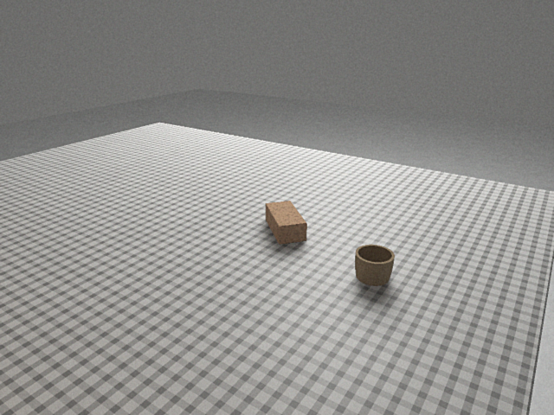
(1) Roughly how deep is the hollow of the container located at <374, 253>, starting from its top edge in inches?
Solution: 1.1 inches.
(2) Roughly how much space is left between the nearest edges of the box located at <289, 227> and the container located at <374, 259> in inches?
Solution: 3.6 inches.
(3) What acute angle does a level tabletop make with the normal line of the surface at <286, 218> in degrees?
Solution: 90 degrees.
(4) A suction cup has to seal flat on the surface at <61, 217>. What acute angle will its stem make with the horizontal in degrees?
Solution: 90 degrees.
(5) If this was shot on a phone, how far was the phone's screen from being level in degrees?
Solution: 66 degrees.
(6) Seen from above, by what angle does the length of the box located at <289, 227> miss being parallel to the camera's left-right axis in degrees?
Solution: 76 degrees.
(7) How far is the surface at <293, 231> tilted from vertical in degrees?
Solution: 0 degrees.
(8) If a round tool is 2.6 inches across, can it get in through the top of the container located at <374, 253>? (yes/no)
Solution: No.
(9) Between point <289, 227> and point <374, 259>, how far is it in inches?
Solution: 4.7 inches.
